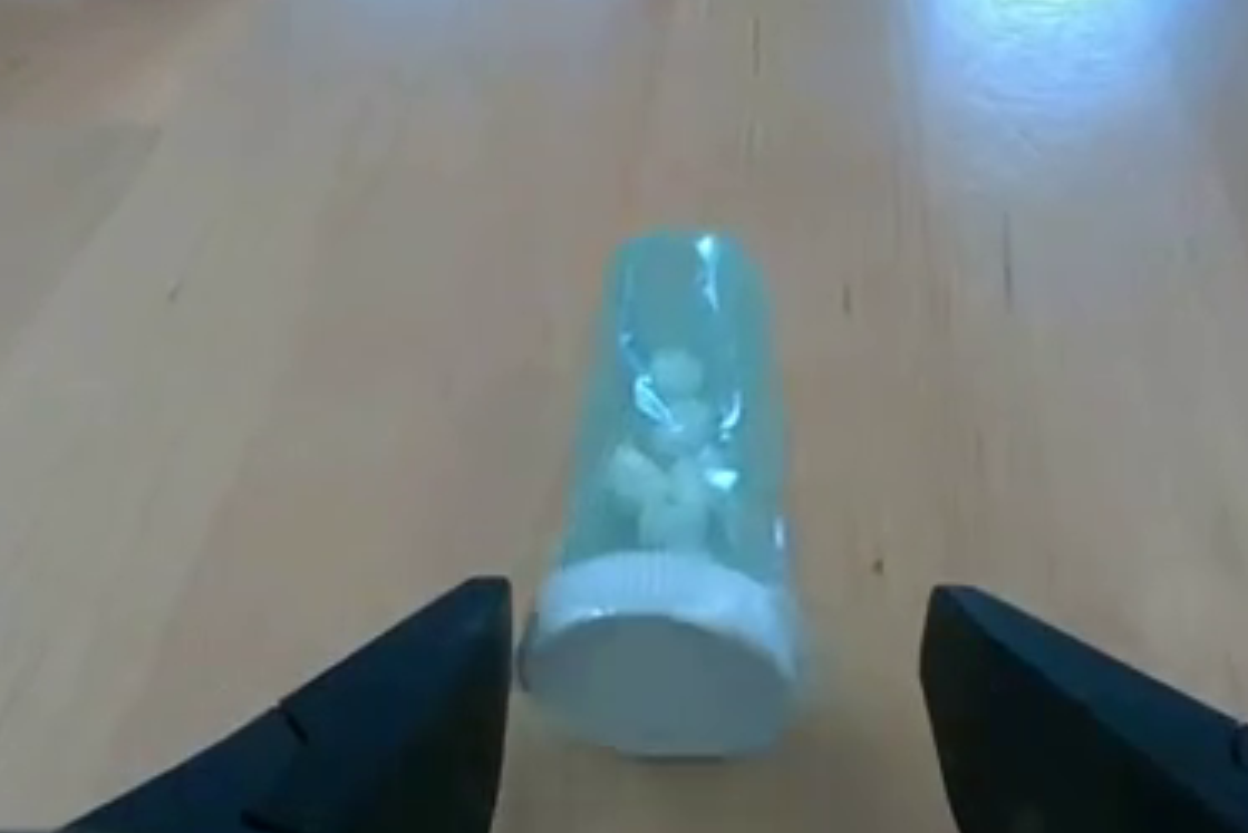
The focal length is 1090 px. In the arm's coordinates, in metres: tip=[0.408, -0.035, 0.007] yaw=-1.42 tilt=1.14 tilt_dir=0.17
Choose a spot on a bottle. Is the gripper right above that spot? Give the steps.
Bottle: at (677, 520)
Spot straight below the gripper: (725, 637)
Error right in the image ≈ -0.004 m
Error up in the image ≈ 0.007 m
Image right, in the arm's axes = (cos(yaw), sin(yaw)) = (cos(-1.42), sin(-1.42)) = (0.150, -0.989)
Image up, in the arm's axes = (-sin(yaw), cos(yaw)) = (0.989, 0.150)
Move = error right × image right + error up × image up = -0.004 × (0.150, -0.989) + 0.007 × (0.989, 0.150) = (0.006, 0.005) m
New position = tip + move = (0.408, -0.035) + (0.006, 0.005) = (0.414, -0.030) m
Distance to move = √(0.006² + 0.005²) = 0.008 m
Lined up (within 0.02 m)? 0.008 < 0.02, so yes
